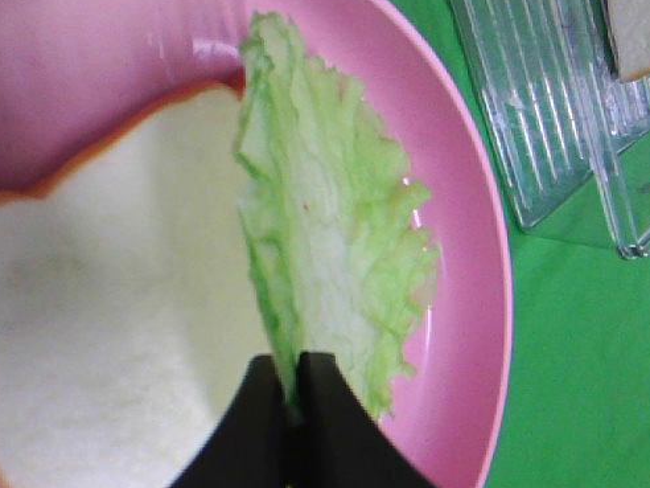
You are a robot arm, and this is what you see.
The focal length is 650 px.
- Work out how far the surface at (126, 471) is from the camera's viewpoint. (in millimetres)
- That's 145 mm.
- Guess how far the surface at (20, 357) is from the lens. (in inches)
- About 5.0 in from the camera.
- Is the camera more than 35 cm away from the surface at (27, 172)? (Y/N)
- N.
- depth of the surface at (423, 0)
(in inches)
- It's about 9.2 in away.
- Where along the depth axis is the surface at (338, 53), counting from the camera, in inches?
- Roughly 7.3 in from the viewpoint.
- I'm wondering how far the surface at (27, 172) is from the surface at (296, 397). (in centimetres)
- Best guess: 8.7 cm.
